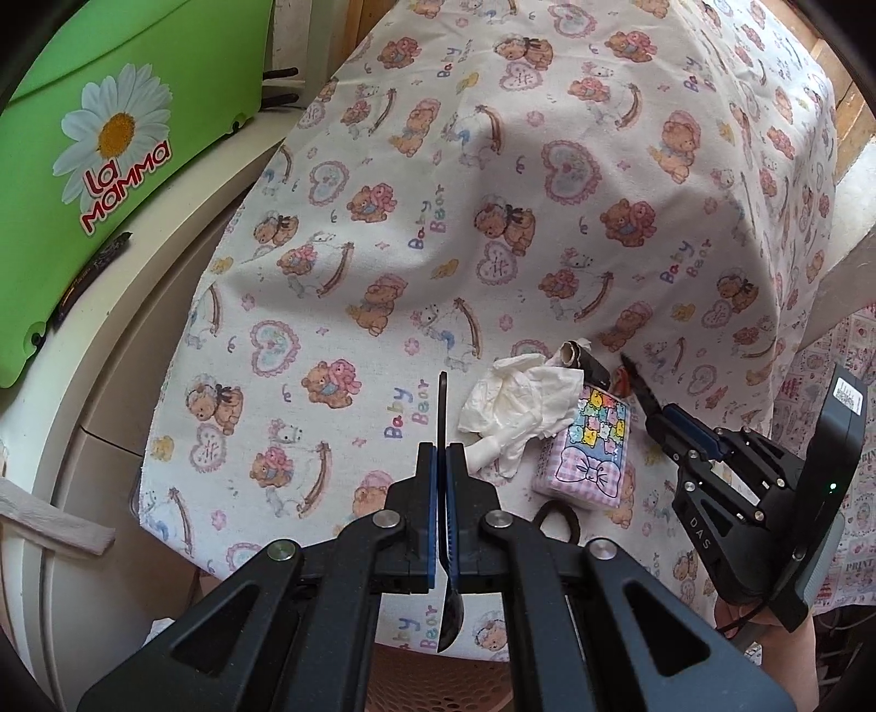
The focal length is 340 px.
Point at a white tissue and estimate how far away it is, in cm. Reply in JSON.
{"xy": [521, 391], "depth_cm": 18.4}
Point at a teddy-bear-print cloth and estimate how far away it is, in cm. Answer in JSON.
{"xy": [506, 179], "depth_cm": 16.0}
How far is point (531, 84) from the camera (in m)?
0.136
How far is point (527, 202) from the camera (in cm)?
16.4
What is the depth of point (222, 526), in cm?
13.6
